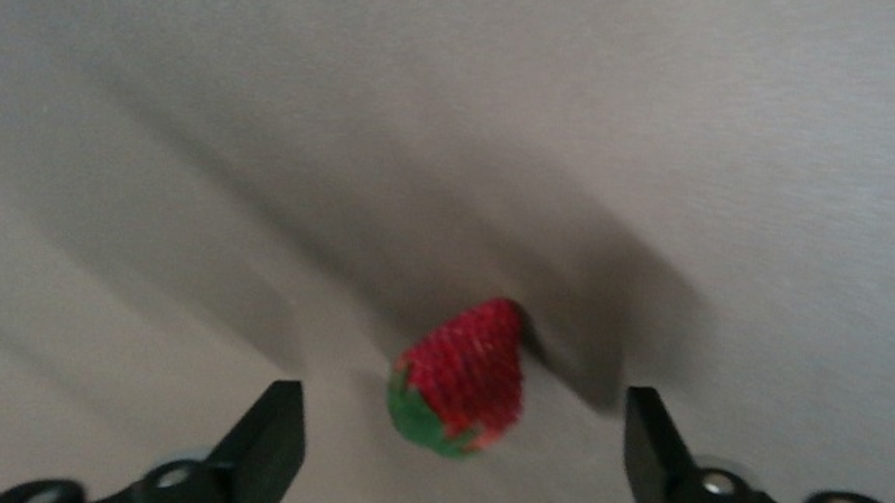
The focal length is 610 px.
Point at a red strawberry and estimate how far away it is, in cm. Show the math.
Location: (455, 393)
Edge pixels: (453, 455), (456, 317)
Span in the image = √((456 − 453)² + (455 − 317)²) = 138 px
Physical span ≈ 3.2 cm
Depth = focal length × physical span ÷ span in the image = 610 × 3.2 ÷ 138 = 14.1 cm
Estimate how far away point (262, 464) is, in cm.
12.6
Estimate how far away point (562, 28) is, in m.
0.132
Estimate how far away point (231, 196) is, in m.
0.158
